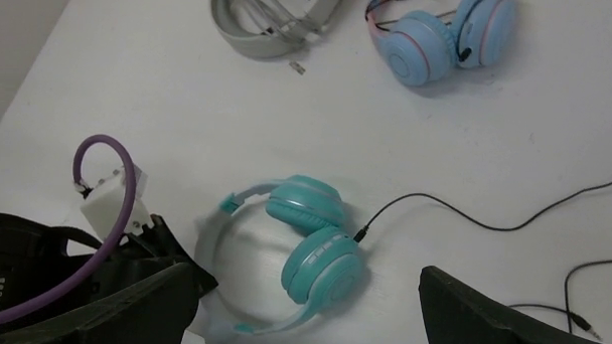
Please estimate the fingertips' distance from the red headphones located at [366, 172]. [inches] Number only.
No red headphones visible.

